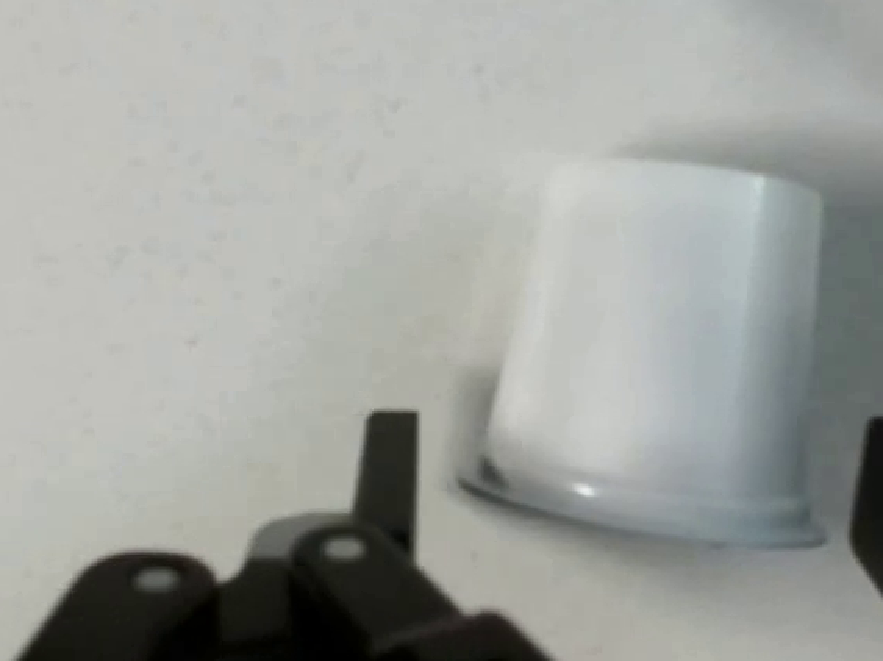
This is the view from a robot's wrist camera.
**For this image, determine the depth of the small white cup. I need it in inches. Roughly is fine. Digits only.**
6

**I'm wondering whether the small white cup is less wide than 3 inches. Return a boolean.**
true

